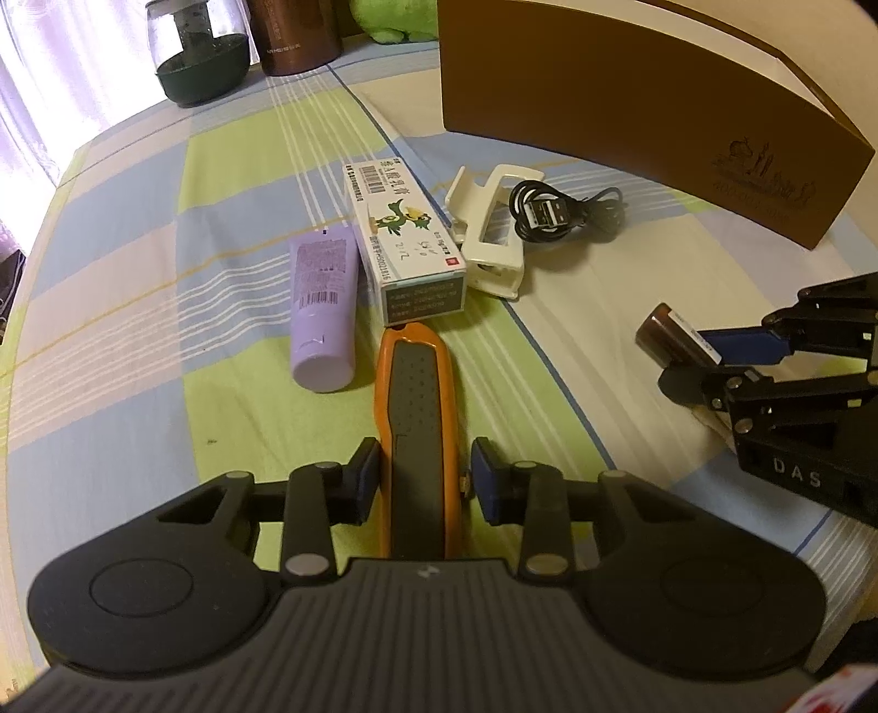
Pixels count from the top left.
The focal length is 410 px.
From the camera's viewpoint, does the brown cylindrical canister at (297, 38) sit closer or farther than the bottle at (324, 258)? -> farther
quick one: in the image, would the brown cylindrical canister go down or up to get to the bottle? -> down
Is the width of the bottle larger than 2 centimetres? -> yep
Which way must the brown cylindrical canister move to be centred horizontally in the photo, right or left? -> right
